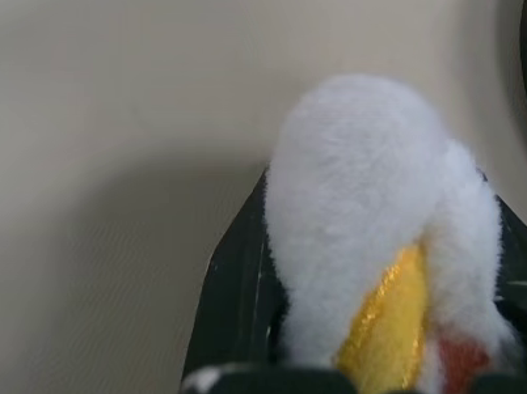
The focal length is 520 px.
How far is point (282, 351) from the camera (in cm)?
6.2
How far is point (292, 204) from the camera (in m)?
0.07
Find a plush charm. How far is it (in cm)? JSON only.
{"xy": [384, 210], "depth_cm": 6.5}
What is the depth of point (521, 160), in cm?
12.7
